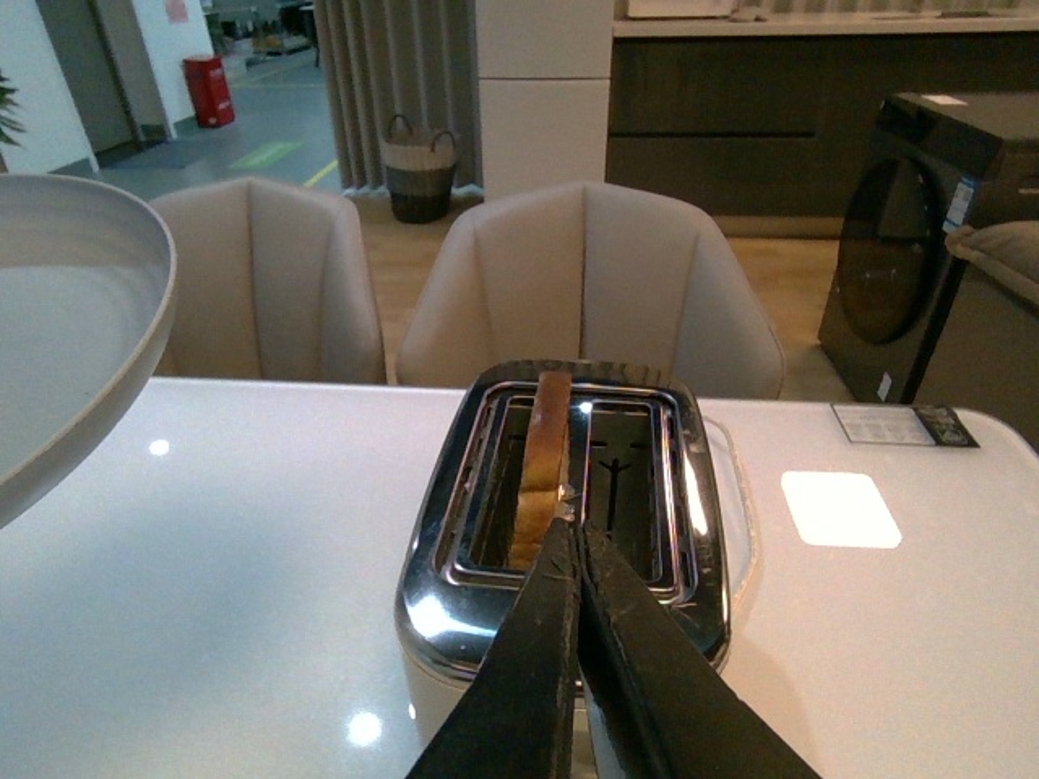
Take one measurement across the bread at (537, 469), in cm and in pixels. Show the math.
Physical size ≈ 2.2 cm
Endpoints: (522, 467), (566, 474)
Apparent size = √((566 - 522)² + (474 - 467)²) = 45 px
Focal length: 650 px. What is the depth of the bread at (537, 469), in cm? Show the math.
Depth = focal length × physical size / apparent size = 650 × 2.2 / 45 = 31.8 cm
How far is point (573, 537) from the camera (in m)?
0.093
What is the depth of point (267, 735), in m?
0.429
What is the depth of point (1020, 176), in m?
1.450
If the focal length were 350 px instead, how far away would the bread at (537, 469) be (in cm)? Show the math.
Depth = focal length × physical size / apparent size = 350 × 2.2 / 45 = 17.1 cm
